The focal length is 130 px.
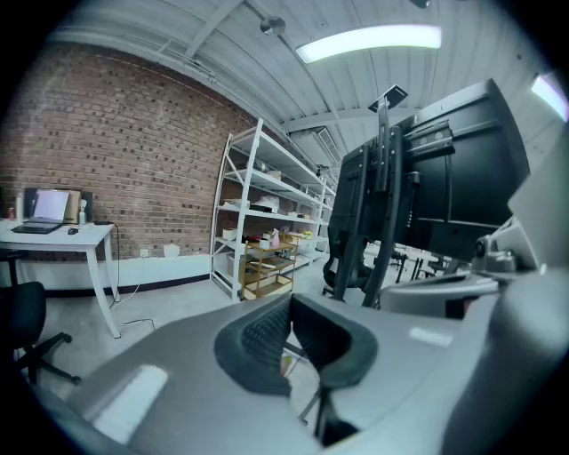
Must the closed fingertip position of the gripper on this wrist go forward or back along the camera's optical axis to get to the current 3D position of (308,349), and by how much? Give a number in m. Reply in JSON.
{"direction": "back", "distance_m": 0.030}

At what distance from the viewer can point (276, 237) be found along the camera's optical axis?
154.7 cm

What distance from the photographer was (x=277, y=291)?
1486 mm

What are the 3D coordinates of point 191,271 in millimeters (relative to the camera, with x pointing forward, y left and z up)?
(1450, 1203, -545)

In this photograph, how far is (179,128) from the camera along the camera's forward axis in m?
1.012

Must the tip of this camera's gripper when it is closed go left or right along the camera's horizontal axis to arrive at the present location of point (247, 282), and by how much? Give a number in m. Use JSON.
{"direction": "left", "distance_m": 0.453}

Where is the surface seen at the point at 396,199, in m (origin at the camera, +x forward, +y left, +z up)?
(0.426, -0.425, 0.112)

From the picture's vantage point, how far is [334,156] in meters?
2.796

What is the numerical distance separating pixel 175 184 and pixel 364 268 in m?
2.256

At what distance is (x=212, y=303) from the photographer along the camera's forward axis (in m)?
1.216

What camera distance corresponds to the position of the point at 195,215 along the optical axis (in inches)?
56.63

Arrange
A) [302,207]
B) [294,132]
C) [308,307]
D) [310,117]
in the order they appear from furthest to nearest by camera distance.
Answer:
[302,207] > [294,132] > [310,117] > [308,307]

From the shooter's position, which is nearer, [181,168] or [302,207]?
[181,168]

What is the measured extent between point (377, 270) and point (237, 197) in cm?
181.9

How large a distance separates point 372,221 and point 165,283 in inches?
80.36

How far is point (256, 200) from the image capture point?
2140 mm

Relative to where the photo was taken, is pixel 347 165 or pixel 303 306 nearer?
pixel 303 306

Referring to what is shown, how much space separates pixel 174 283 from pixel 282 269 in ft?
4.876

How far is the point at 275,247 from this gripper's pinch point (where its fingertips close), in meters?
1.337

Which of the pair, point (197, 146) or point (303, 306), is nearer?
point (303, 306)

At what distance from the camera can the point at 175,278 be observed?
1283 millimetres

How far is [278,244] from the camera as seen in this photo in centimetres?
163.4

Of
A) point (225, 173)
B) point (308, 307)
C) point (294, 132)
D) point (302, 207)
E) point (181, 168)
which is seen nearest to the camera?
point (308, 307)

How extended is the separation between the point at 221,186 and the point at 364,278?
6.638 feet

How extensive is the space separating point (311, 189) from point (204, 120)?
9.515ft

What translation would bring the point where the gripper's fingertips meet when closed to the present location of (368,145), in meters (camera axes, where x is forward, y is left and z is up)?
(0.478, -0.433, 0.503)

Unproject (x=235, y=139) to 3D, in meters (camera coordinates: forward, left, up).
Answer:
(1.452, 0.651, 1.136)
